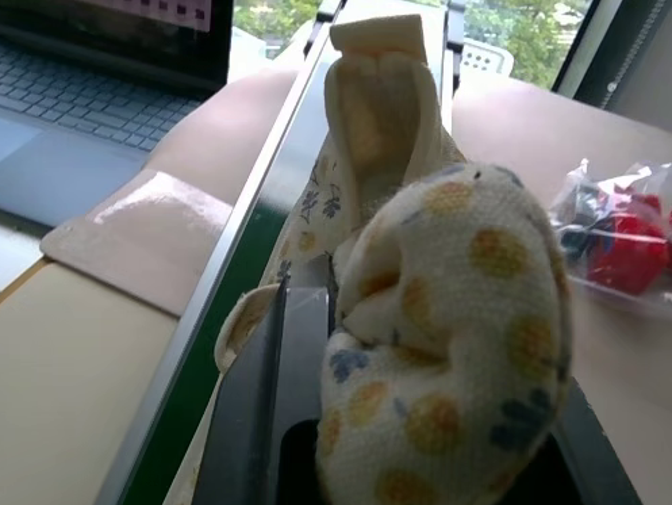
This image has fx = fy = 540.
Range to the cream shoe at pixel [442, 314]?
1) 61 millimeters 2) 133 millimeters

1)

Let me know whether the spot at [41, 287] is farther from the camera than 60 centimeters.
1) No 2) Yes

1)

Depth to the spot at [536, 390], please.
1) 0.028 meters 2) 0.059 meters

2)

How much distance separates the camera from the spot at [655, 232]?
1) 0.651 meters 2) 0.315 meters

2)

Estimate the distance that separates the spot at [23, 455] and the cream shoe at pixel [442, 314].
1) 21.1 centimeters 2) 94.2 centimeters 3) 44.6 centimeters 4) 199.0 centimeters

1)

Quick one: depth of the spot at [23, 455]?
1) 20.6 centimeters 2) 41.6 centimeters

1)

